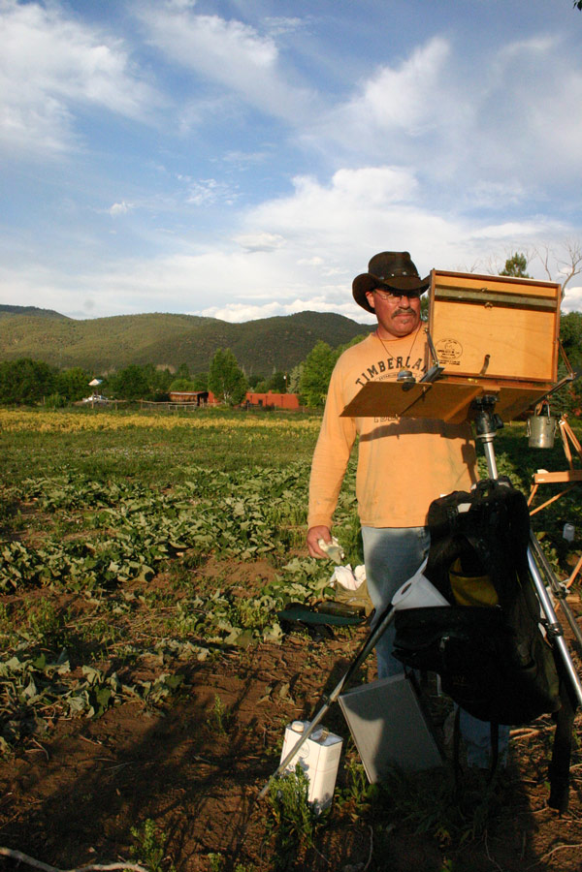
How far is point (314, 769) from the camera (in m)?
2.486
